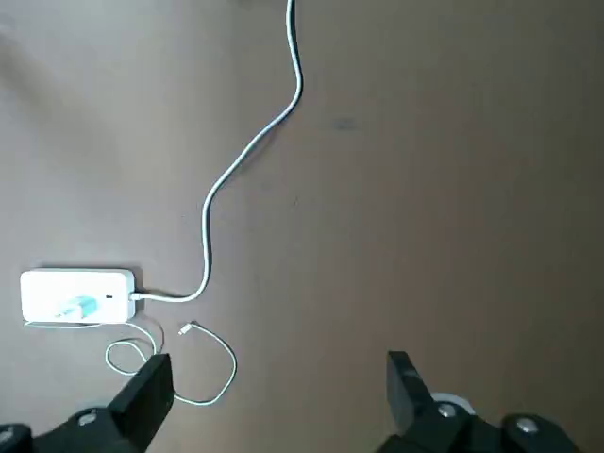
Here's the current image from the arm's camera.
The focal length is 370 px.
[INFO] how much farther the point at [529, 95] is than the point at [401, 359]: 18 in
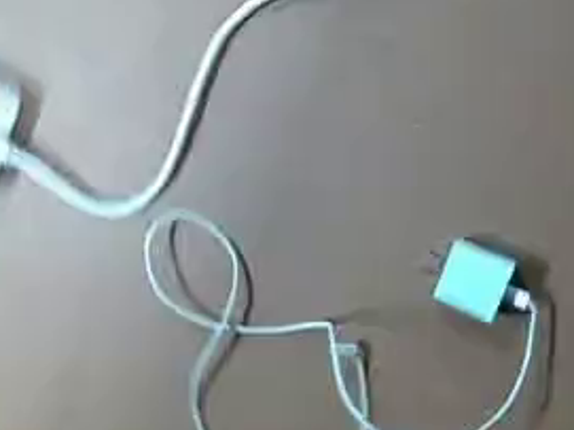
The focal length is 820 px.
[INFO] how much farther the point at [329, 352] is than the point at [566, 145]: 3 in
